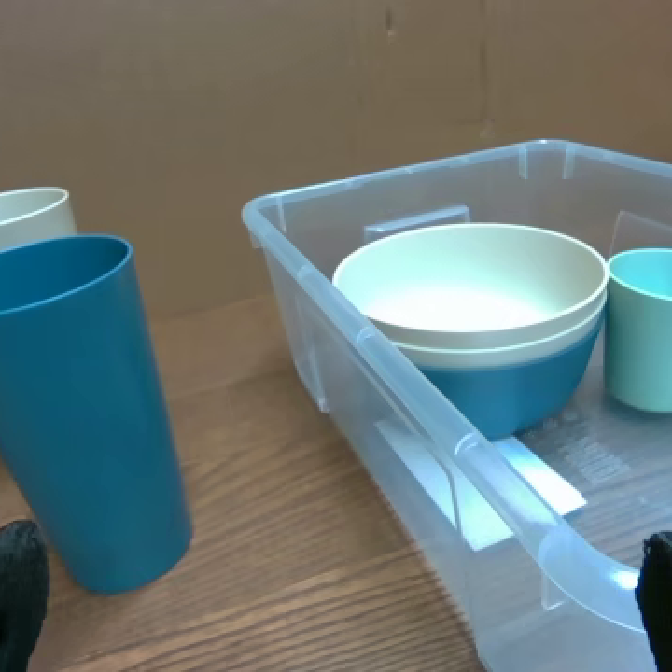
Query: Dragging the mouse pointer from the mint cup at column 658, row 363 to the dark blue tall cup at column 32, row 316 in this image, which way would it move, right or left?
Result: Left
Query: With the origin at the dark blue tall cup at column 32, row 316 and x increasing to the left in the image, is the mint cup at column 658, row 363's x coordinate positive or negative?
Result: Negative
